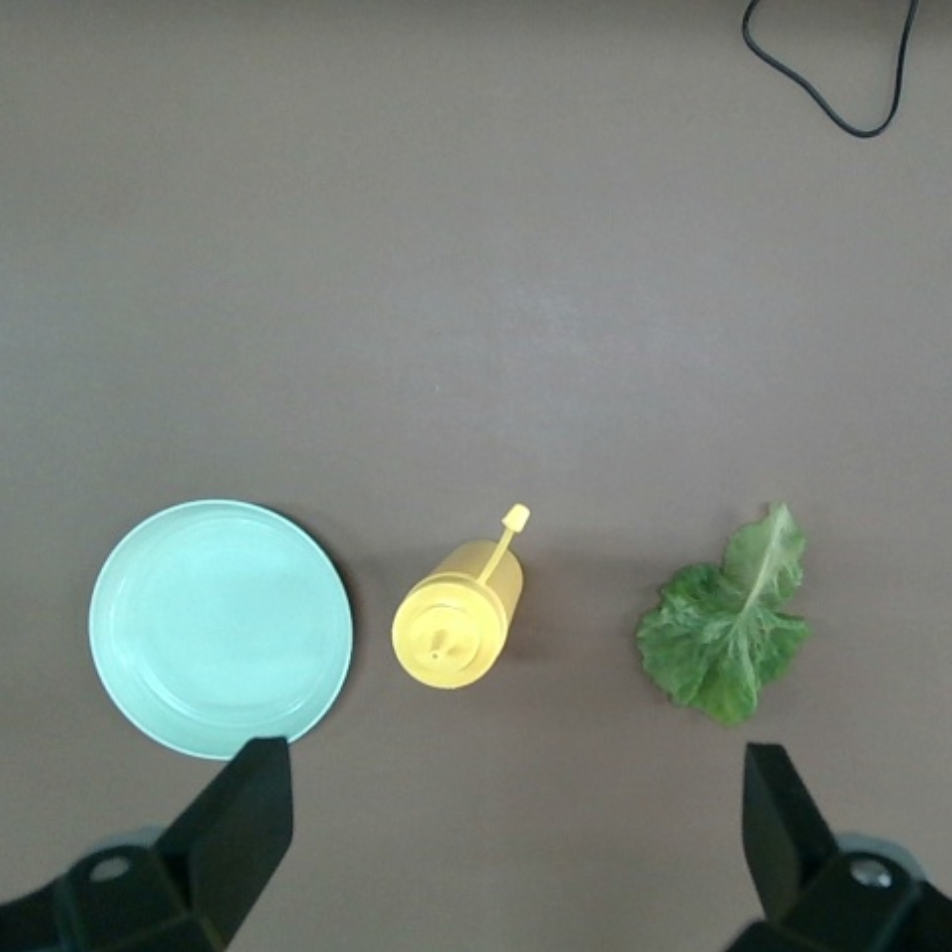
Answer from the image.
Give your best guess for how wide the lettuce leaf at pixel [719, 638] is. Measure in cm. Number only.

10.8

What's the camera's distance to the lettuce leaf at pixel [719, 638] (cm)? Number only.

58.0

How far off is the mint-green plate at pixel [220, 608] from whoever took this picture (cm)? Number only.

59.0

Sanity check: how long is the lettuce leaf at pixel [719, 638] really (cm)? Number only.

16.0

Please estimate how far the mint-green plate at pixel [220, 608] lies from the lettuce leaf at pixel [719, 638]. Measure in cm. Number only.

38.3

